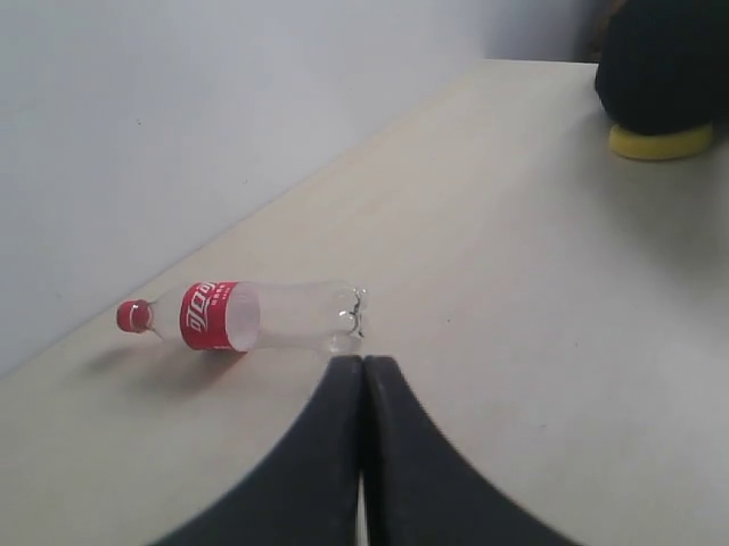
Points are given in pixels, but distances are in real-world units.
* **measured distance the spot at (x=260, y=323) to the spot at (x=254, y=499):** 48.5 cm
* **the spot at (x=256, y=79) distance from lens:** 68.4 cm
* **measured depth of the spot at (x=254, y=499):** 6.7 cm
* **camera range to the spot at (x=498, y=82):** 92.8 cm
